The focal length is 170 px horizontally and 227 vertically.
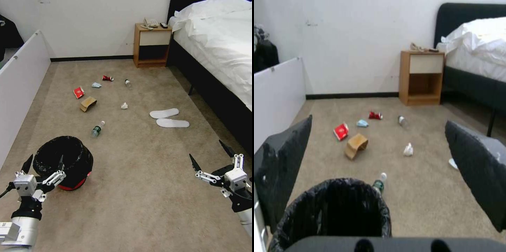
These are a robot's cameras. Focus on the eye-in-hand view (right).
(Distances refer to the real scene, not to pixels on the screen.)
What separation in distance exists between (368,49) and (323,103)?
2.347 feet

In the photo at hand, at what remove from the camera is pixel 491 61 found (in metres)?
1.383

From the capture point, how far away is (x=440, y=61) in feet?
6.314

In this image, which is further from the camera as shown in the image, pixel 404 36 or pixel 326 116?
pixel 404 36

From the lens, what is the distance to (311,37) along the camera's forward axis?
1894 millimetres

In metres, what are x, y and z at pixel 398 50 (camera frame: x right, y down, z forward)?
(0.221, -0.696, 2.117)

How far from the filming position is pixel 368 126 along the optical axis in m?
1.487

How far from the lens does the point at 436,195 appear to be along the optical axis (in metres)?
0.876

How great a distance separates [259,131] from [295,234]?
753mm

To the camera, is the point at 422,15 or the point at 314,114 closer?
the point at 314,114

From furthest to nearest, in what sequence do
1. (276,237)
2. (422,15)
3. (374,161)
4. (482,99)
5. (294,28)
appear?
1. (422,15)
2. (294,28)
3. (482,99)
4. (374,161)
5. (276,237)

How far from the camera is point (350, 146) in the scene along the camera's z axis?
105.3 centimetres

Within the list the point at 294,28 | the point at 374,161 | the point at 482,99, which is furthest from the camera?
the point at 294,28

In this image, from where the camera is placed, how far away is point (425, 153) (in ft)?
3.907

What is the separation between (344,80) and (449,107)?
1242mm

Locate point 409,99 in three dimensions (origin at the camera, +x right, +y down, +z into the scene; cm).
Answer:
(32.7, -22.8, 197.6)

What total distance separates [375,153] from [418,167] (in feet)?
0.933

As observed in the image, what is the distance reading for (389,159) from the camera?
1.105 meters

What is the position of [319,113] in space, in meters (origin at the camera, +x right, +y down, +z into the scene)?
(-0.619, -0.098, 1.699)

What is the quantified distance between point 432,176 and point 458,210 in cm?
21.6

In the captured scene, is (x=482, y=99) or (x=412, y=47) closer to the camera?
(x=482, y=99)

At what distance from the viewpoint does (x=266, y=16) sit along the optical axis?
5.731ft

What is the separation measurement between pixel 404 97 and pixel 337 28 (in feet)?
3.199
